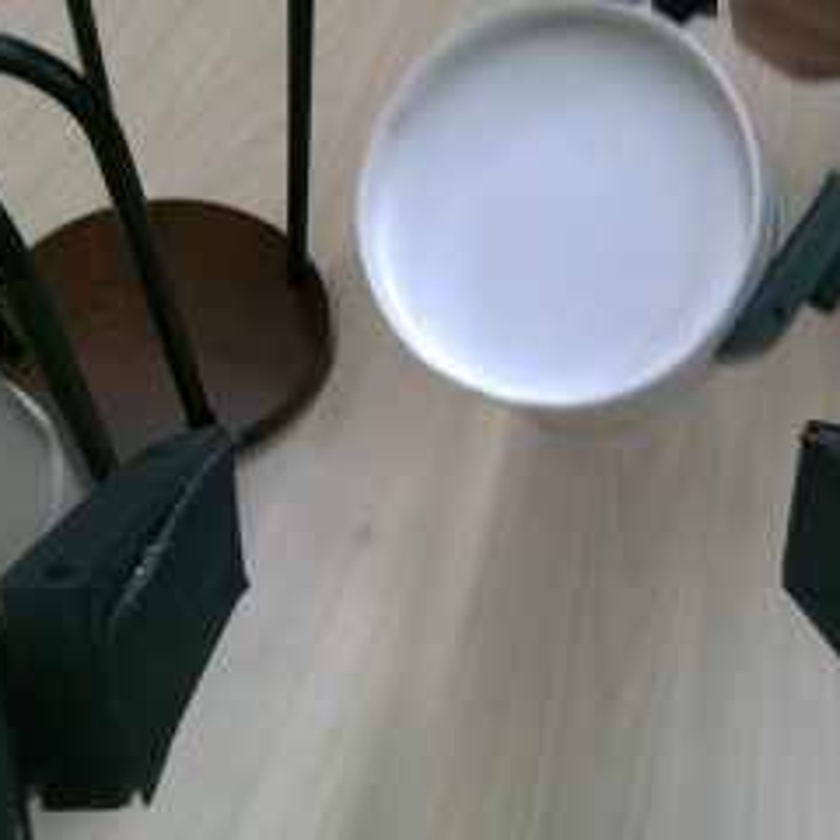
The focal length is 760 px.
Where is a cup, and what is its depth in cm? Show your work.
Pixel: (572, 208)
Edges: (393, 102), (744, 305)
Span in pixels = √((744 - 393)² + (305 - 102)²) = 405 px
Physical span ≈ 5.4 cm
Depth = focal length · physical span / span in pixels = 760 · 5.4 / 405 = 10.1 cm
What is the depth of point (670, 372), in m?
0.098
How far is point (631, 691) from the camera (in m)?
0.208
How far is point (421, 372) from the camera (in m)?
0.259
